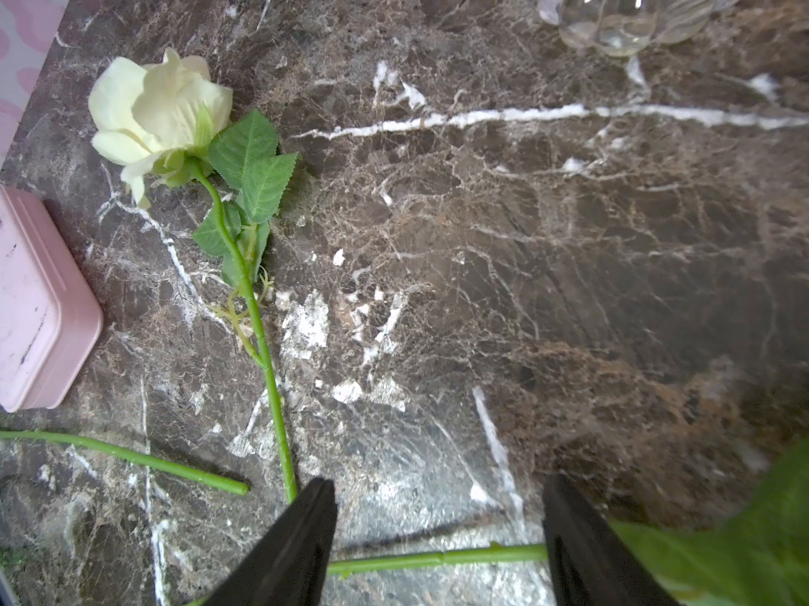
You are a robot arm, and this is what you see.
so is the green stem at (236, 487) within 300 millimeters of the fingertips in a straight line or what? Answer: Yes
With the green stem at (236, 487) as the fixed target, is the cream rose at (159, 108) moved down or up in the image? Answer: down
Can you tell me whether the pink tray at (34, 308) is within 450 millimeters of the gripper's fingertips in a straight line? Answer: Yes
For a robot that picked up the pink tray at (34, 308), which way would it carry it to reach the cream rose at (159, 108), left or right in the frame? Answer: right
